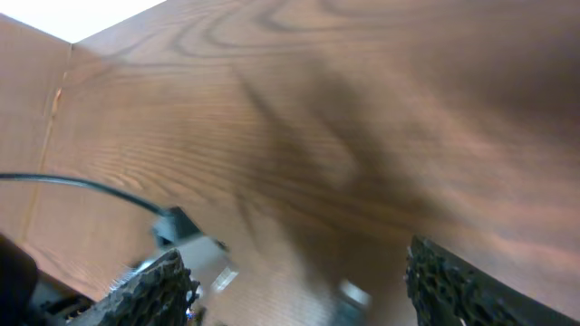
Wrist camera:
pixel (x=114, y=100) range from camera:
602 mm
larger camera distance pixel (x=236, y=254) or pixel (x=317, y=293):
Pixel (x=236, y=254)
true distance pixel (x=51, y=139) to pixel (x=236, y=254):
747 mm
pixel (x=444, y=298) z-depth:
65 mm
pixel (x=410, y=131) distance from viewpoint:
252 mm
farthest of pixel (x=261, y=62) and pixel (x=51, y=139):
Pixel (x=51, y=139)
